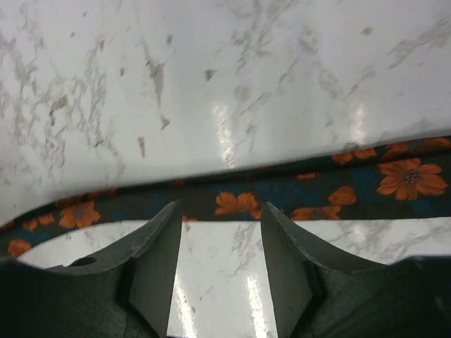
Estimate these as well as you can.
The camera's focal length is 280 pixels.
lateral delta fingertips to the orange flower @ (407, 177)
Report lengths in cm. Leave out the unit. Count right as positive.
13.9
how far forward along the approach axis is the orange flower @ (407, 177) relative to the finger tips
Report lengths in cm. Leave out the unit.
4.5
